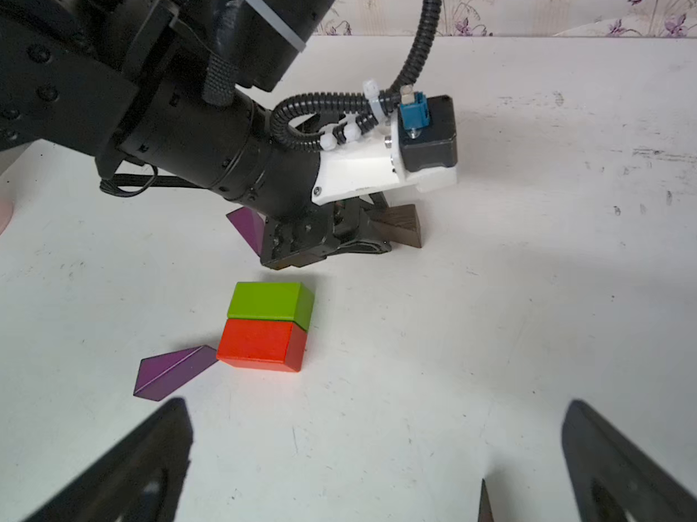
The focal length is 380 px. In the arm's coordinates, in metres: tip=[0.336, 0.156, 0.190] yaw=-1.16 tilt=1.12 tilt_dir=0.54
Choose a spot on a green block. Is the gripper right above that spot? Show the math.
Green block: at (279, 301)
Going straight down, the gripper lands at: (439, 474)
Error right in the picture ~ -0.111 m
Error up in the picture ~ 0.107 m
Picture right, in the arm's axes = (cos(yaw), sin(yaw)) = (cos(-1.16), sin(-1.16)) = (0.399, -0.917)
Picture up, in the arm's axes = (-sin(yaw), cos(yaw)) = (0.917, 0.399)
Move = error right * picture right + error up * picture up = -0.111 * (0.399, -0.917) + 0.107 * (0.917, 0.399) = (0.054, 0.144) m
Target = tip + move = (0.336, 0.156) + (0.054, 0.144) = (0.390, 0.300) m
Length of the move = sqrt(0.054**2 + 0.144**2) = 0.154 m
Lined up (within 0.02 m)? 0.154 >= 0.02, so no
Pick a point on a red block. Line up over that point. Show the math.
Red block: at (261, 343)
Going straight down, the gripper lands at: (439, 474)
Error right in the picture ~ -0.122 m
Error up in the picture ~ 0.077 m
Picture right, in the arm's axes = (cos(yaw), sin(yaw)) = (cos(-1.16), sin(-1.16)) = (0.399, -0.917)
Picture up, in the arm's axes = (-sin(yaw), cos(yaw)) = (0.917, 0.399)
Move = error right * picture right + error up * picture up = -0.122 * (0.399, -0.917) + 0.077 * (0.917, 0.399) = (0.022, 0.143) m
Target = tip + move = (0.336, 0.156) + (0.022, 0.143) = (0.358, 0.299) m
Length of the move = sqrt(0.022**2 + 0.143**2) = 0.145 m
Lined up before the move (within 0.02 m)? 0.145 >= 0.02, so no
